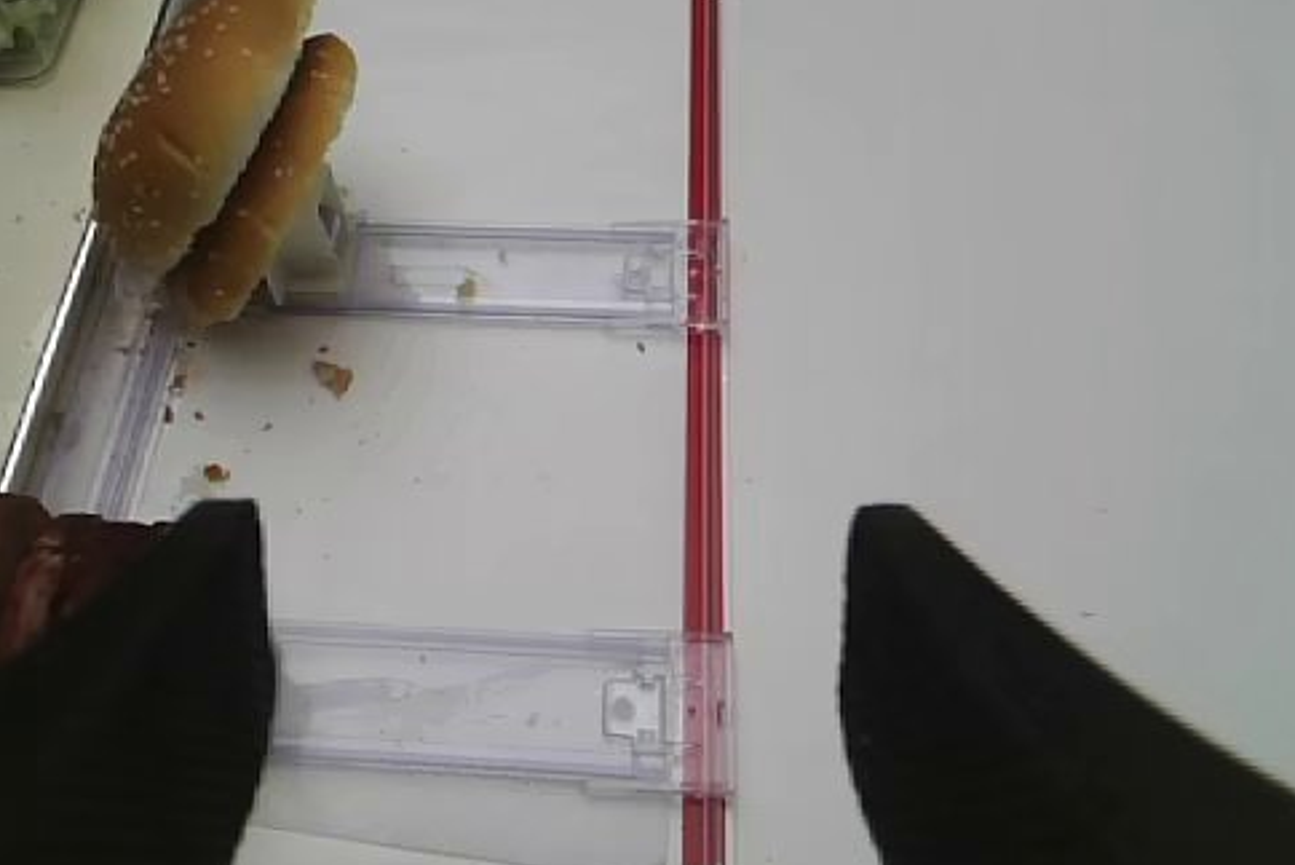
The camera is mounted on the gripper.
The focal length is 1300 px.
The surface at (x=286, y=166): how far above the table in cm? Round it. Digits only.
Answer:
7
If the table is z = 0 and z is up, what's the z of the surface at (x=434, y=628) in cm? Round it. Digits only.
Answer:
0
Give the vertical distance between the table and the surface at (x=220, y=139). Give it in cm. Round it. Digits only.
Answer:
9
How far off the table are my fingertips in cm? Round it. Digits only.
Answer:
21
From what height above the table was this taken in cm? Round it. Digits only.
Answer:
33
